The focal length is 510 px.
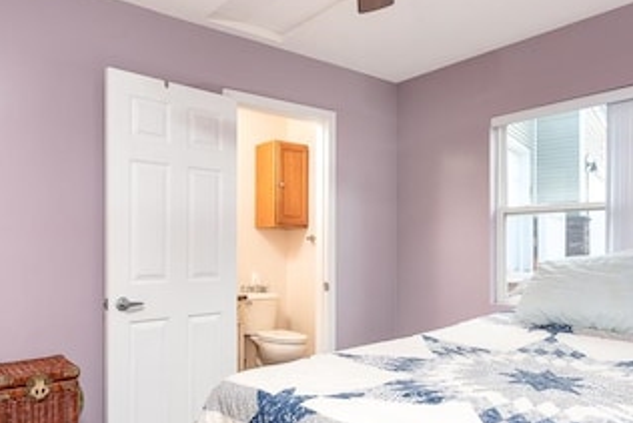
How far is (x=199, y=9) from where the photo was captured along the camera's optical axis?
9.30ft

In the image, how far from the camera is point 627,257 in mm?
2493

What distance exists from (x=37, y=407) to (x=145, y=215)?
41.7 inches

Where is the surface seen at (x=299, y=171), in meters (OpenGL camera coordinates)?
(-0.18, 0.35, -4.70)

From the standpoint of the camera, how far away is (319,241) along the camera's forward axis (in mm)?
3679

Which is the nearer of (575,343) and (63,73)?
(575,343)

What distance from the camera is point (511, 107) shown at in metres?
3.46

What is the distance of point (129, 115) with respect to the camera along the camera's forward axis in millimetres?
2585

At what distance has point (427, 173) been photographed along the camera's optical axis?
157 inches

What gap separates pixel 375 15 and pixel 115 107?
1549mm

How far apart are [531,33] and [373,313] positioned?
2200 millimetres

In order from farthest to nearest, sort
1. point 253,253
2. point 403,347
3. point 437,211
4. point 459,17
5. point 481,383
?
point 253,253, point 437,211, point 459,17, point 403,347, point 481,383

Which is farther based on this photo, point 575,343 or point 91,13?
point 91,13

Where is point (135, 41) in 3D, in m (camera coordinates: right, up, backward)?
(-1.00, 0.92, -2.77)

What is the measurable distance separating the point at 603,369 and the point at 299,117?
248cm

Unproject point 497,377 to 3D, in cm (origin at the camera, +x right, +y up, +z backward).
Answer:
(56, -52, -158)

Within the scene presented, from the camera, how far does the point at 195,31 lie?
9.93 ft

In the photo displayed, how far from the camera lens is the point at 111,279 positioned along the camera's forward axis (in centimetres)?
247

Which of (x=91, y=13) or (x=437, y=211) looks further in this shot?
(x=437, y=211)

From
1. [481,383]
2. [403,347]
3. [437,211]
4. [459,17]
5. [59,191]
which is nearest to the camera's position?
[481,383]

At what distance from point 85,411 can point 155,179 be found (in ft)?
4.09

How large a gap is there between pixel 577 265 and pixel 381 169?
5.83ft

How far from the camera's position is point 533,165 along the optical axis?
11.4ft
